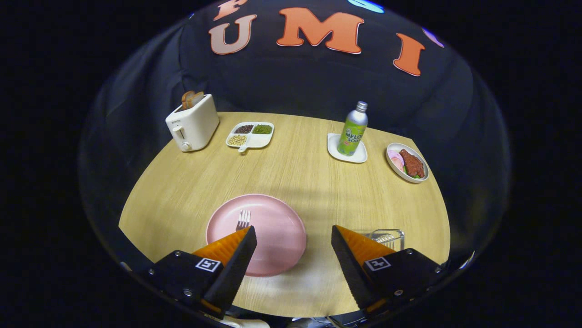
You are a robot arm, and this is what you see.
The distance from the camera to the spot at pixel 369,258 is 2.9 inches.
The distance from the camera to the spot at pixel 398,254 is 2.4 inches.
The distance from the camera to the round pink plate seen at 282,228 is 11.9 inches.
